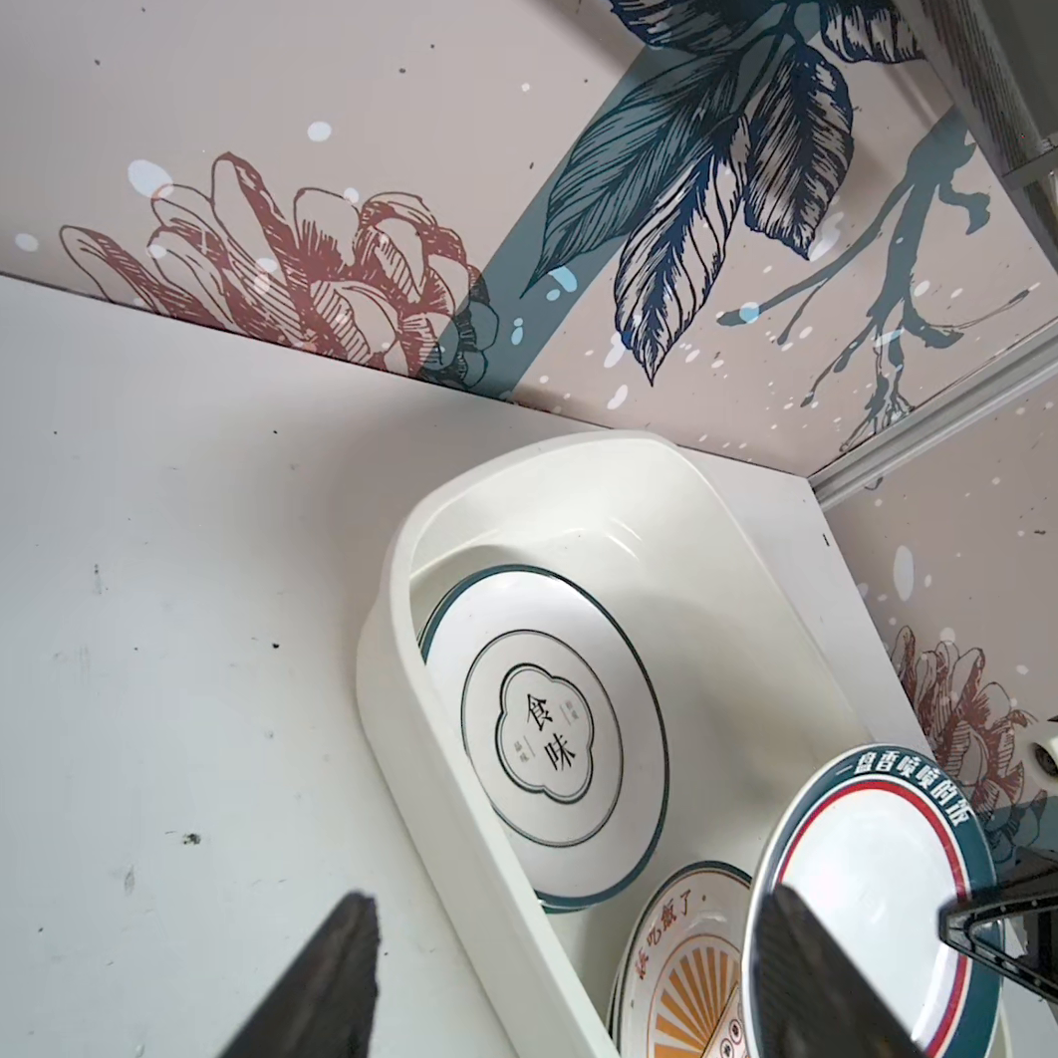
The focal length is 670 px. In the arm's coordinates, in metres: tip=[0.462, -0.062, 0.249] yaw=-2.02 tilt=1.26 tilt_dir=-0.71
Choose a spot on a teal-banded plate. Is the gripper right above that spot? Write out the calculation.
Teal-banded plate: at (533, 662)
Going straight down, the gripper lands at: (133, 1056)
Error right in the picture ≈ 0.149 m
Error up in the picture ≈ 0.187 m
Picture right, in the arm's axes = (cos(yaw), sin(yaw)) = (cos(-2.02), sin(-2.02)) = (-0.434, -0.901)
Picture up, in the arm's axes = (-sin(yaw), cos(yaw)) = (0.901, -0.434)
Move = error right × picture right + error up × picture up = 0.149 × (-0.434, -0.901) + 0.187 × (0.901, -0.434) = (0.104, -0.215) m
Target = tip + move = (0.462, -0.062) + (0.104, -0.215) = (0.566, -0.277) m
Length of the move = √(0.104² + (-0.215)²) = 0.239 m
Lined up (within 0.02 m)? 0.239 ≥ 0.02, so no
